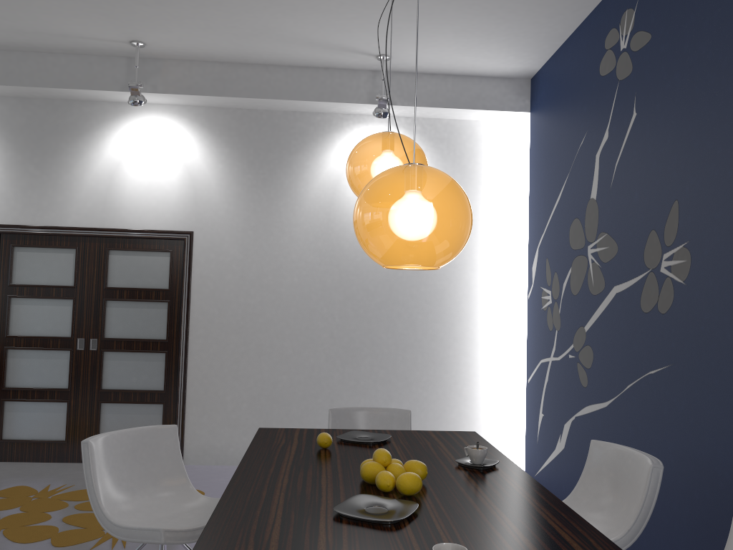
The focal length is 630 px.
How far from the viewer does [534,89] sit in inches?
219

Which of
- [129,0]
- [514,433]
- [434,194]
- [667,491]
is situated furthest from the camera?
[514,433]

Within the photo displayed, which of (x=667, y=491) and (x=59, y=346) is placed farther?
(x=59, y=346)

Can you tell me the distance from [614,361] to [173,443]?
2.59 m

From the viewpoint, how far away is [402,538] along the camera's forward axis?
172 cm

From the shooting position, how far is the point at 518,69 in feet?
17.9

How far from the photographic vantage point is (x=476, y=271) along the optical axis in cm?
584

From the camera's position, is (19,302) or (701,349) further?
(19,302)

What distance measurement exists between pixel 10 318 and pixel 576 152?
491cm

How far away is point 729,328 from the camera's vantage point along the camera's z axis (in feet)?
9.13

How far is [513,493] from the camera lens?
2182mm

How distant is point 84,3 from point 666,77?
152 inches

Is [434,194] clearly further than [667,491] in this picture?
No

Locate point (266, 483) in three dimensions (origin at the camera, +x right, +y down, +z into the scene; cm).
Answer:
(-35, 73, 222)

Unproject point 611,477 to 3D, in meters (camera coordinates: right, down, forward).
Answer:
(1.14, 0.94, 2.94)

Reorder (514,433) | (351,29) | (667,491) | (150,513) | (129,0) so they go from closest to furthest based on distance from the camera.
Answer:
(150,513)
(667,491)
(129,0)
(351,29)
(514,433)

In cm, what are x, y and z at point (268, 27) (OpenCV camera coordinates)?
(-74, -186, 477)

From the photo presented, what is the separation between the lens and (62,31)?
496cm

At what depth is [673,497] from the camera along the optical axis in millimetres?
3170

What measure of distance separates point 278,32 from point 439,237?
12.0ft

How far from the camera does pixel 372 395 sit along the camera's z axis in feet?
18.7

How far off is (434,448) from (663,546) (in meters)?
1.41

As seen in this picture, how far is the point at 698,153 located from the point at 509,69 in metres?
2.71
